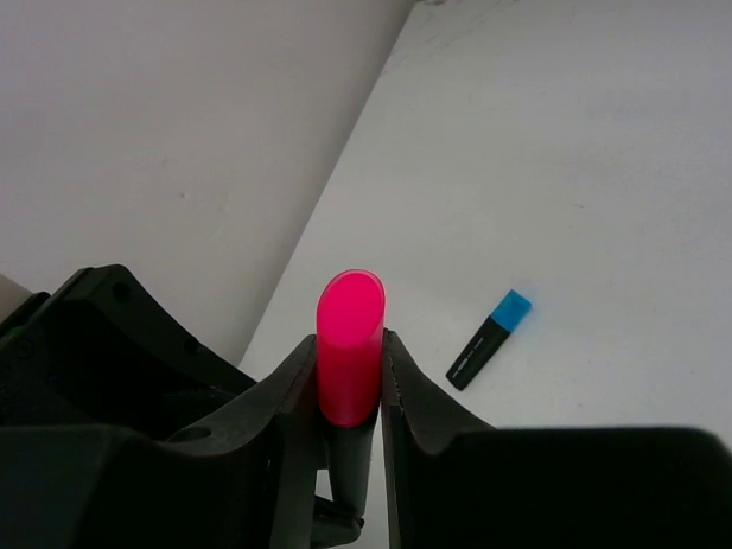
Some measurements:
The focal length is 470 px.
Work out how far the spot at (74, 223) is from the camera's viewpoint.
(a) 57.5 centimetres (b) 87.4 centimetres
a
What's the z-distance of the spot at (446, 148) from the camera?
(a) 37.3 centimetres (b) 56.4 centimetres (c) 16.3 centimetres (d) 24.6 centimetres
b
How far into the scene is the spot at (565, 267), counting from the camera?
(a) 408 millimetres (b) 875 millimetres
a
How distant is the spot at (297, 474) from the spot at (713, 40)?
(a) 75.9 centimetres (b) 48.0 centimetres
b
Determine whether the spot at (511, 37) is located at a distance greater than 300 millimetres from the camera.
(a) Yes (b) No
a
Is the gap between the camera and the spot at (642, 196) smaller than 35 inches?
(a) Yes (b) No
a
